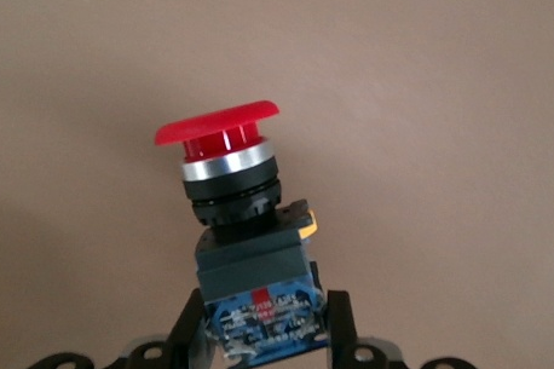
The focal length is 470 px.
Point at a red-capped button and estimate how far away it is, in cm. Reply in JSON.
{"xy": [219, 133], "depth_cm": 14.0}
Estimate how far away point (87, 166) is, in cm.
37.1
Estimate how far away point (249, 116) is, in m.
0.142
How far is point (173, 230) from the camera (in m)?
0.378
